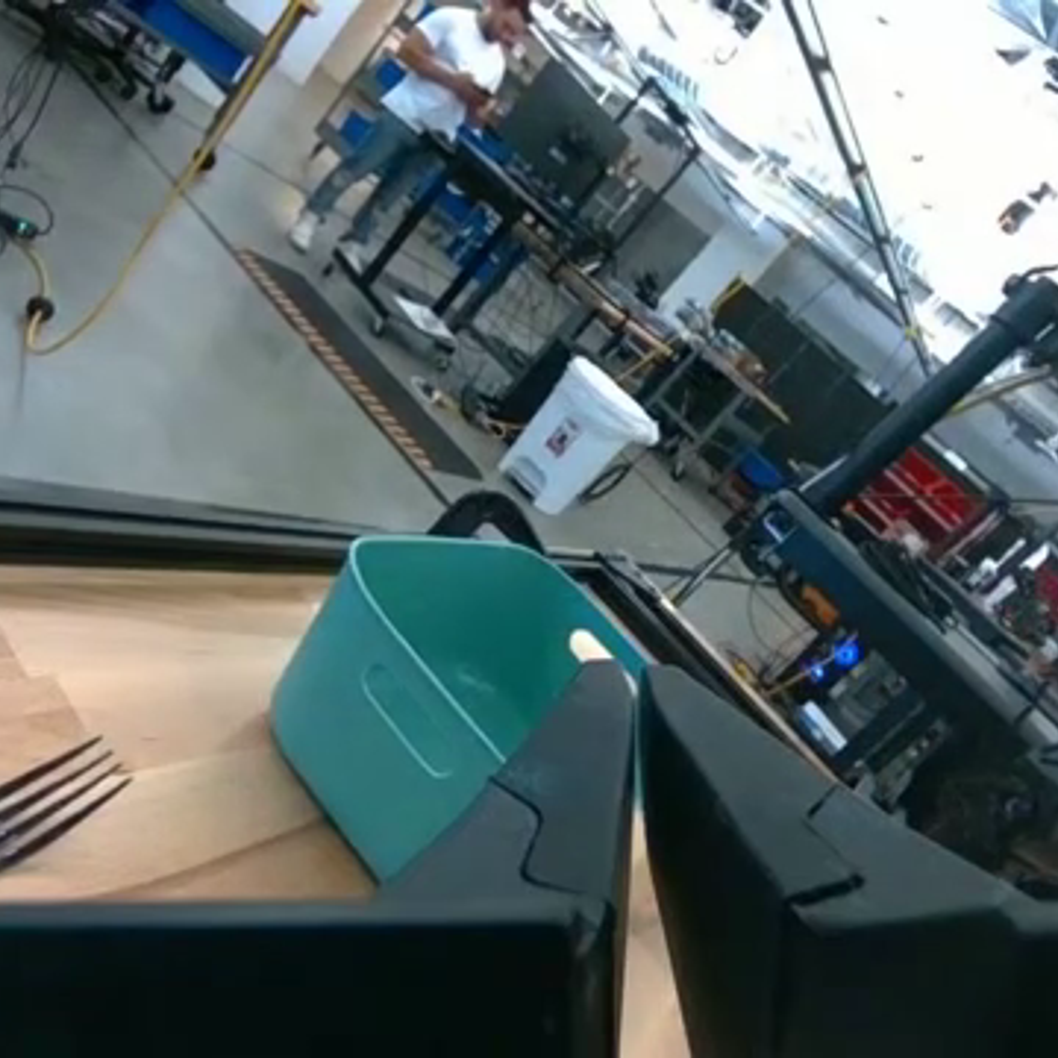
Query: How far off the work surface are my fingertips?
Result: 192 mm.
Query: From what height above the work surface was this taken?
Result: 231 mm.
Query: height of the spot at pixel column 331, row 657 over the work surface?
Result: 49 mm.
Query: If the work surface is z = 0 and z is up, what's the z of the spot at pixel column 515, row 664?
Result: 30 mm.
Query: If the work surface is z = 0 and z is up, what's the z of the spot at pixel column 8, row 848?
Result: 0 mm.
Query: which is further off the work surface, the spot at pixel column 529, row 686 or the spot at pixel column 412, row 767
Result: The spot at pixel column 412, row 767.
